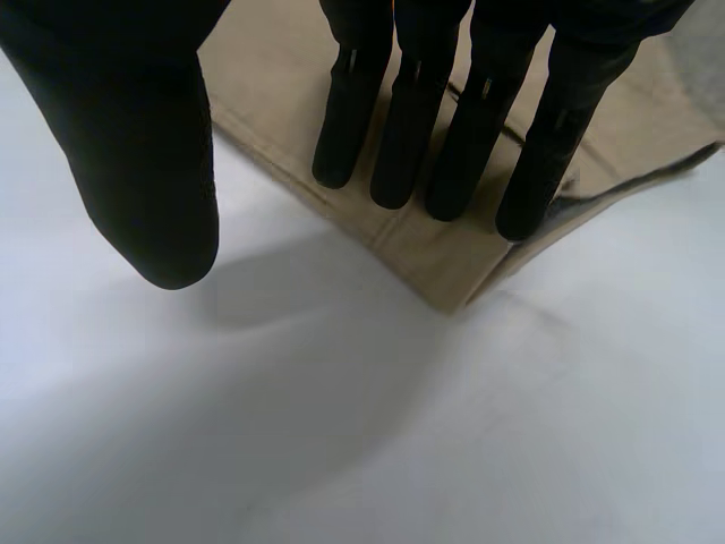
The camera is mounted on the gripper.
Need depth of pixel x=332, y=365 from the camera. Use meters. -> 0.231 meters
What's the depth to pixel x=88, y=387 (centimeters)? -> 20.2 centimeters
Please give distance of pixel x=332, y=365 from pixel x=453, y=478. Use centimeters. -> 8.1 centimeters
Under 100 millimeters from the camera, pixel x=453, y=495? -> No
